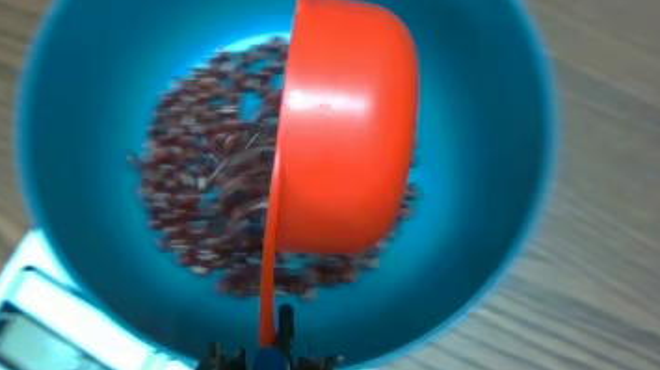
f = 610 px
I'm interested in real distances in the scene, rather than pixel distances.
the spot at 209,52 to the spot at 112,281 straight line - 11.0 cm
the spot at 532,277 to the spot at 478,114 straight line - 9.6 cm
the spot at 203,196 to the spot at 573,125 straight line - 18.5 cm
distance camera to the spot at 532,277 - 28.2 cm
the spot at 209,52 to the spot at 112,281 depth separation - 6.5 cm
